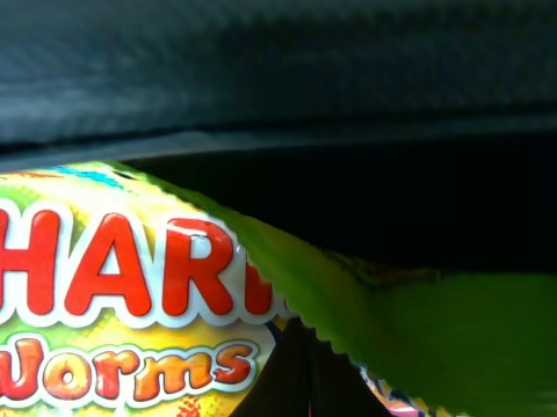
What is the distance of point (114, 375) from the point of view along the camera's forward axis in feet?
0.287

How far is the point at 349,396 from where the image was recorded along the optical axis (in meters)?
0.060

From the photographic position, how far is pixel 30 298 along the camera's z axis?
8.7cm

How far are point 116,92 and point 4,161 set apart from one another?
3.1 cm

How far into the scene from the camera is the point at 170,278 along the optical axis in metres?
0.087

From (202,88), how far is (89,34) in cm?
1.9

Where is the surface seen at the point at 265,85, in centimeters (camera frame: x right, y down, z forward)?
(-0.2, -2.2, 6.6)

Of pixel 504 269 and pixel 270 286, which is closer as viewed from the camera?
pixel 270 286

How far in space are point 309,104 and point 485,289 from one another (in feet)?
0.277

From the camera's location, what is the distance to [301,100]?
0.068 meters

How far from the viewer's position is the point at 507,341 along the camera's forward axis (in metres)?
0.105

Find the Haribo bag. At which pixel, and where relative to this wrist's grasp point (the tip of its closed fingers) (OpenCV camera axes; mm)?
(88, 289), offset (-48, -16, -8)

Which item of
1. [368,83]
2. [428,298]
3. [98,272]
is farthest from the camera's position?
[428,298]

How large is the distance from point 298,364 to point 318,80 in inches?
2.05

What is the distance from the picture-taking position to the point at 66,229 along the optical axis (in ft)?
0.283

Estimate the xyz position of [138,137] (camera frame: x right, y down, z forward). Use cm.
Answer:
(-2.7, -1.4, 7.5)

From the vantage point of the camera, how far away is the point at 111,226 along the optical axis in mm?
86

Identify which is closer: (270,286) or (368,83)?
(368,83)
